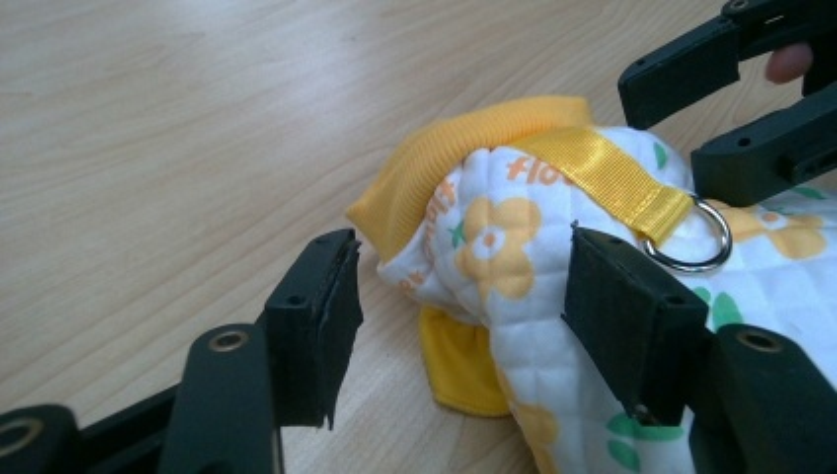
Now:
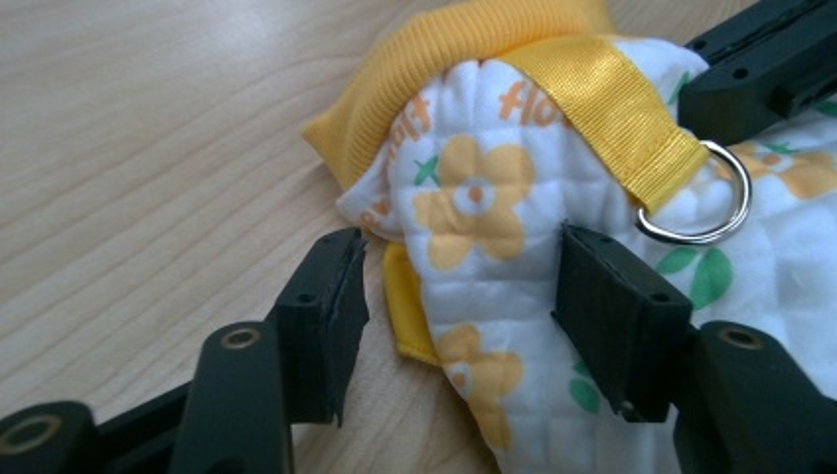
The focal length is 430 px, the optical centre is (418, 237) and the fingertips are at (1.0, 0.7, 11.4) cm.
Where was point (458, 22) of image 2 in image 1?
[472, 124]
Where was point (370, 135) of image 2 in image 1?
[408, 216]
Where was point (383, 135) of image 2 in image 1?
[420, 216]
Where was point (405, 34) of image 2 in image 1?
[430, 136]
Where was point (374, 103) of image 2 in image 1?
[410, 190]
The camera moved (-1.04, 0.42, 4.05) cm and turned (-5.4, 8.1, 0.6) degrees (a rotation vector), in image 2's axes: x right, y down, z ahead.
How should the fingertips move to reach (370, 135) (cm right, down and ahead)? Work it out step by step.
Match in image 1: (408, 216)
Lens distortion: small
Corrected for the turn = (408, 216) rotated by (5.4, -8.1, -0.6) degrees = (346, 175)
Disparity in y = 175 - 135 = 40 px
Pixels from centre = 175 - 237 = -62 px
Depth = (focal length * move down - pixels from centre * move ahead) / disparity = (430 * 0.42 - (-62) * 4.05) / 40 = (180.6 - (-251.1)) / 40 = 431.7 / 40 = 10.8 cm
Right of the camera = (x - centre x) * depth / focal length = (370 - 418) * 10.8 / 430 = -1.2 cm
Down from the camera = (y - centre y) * depth / focal length = (135 - 237) * 10.8 / 430 = -2.6 cm
Offset = (right, down, depth) - fingertips = (-1.2, -2.6, 10.8) - (1.0, 0.7, 11.4) = (-2.2, -3.3, -0.6) cm
Would closing now pinch that exact spot? no
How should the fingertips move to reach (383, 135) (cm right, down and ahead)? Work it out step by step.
Match in image 1: (420, 216)
Lens distortion: small
Corrected for the turn = (420, 216) rotated by (5.4, -8.1, -0.6) degrees = (358, 175)
Disparity in y = 175 - 135 = 40 px
Pixels from centre = 175 - 237 = -62 px
Depth = (focal length * move down - pixels from centre * move ahead) / disparity = (430 * 0.42 - (-62) * 4.05) / 40 = (180.6 - (-251.1)) / 40 = 431.7 / 40 = 10.8 cm
Right of the camera = (x - centre x) * depth / focal length = (383 - 418) * 10.8 / 430 = -0.9 cm
Down from the camera = (y - centre y) * depth / focal length = (135 - 237) * 10.8 / 430 = -2.6 cm
Offset = (right, down, depth) - fingertips = (-0.9, -2.6, 10.8) - (1.0, 0.7, 11.4) = (-1.9, -3.3, -0.6) cm
Would closing now pinch that exact spot? no
